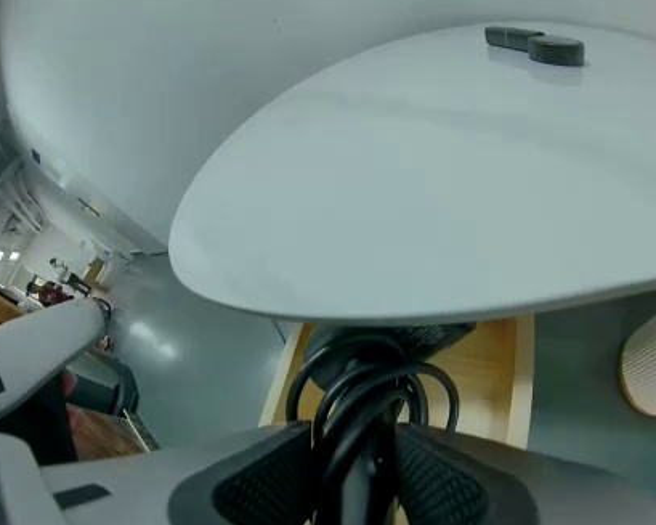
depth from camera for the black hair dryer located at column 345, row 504 It's roughly 7.4 centimetres from the lens.
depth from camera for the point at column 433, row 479 It's roughly 6.0 centimetres from the lens.
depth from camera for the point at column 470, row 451 It's roughly 5.9 centimetres from the lens.
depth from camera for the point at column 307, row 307 It's roughly 8.1 centimetres from the lens.
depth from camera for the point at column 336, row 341 It's roughly 11.4 centimetres from the lens.
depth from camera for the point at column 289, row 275 It's roughly 9.4 centimetres from the lens.
